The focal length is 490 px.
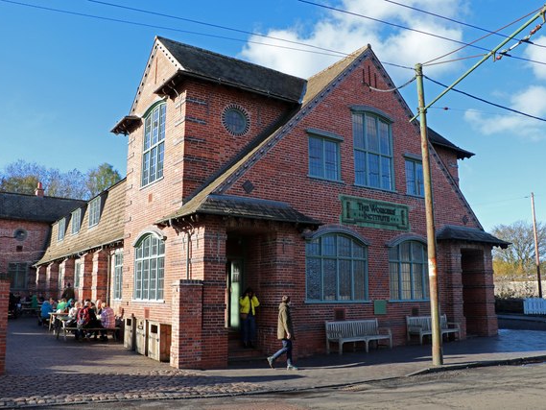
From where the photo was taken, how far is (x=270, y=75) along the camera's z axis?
1758cm

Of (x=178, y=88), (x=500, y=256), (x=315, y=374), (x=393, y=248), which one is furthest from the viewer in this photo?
(x=500, y=256)

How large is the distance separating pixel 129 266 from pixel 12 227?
77.4 feet

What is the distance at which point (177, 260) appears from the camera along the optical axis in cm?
1369

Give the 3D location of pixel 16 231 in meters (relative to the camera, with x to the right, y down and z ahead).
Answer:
(-18.93, 1.98, 36.29)

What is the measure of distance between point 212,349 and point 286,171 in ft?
18.3

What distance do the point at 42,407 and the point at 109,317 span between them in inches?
388

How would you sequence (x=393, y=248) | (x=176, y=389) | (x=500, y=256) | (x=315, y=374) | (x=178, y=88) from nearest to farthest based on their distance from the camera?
(x=176, y=389)
(x=315, y=374)
(x=178, y=88)
(x=393, y=248)
(x=500, y=256)

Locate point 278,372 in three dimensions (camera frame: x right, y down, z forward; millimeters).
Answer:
(133, 3877, 11487)

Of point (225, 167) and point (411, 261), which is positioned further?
point (411, 261)

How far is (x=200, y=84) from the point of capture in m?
14.3

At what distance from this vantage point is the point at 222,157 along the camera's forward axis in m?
14.6

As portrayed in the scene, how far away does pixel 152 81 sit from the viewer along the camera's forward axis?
1681 centimetres

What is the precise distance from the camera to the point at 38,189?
131 ft

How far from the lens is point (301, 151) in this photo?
50.0 ft

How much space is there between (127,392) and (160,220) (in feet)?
18.7

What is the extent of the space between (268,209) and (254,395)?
557 cm

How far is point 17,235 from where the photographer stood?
36326 millimetres

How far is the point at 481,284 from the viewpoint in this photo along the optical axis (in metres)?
19.9

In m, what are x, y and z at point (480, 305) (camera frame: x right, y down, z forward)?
(8.24, 4.00, 19.76)

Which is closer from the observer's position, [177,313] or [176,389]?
[176,389]

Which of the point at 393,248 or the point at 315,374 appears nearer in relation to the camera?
the point at 315,374

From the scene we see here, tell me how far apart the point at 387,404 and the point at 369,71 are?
12.6m
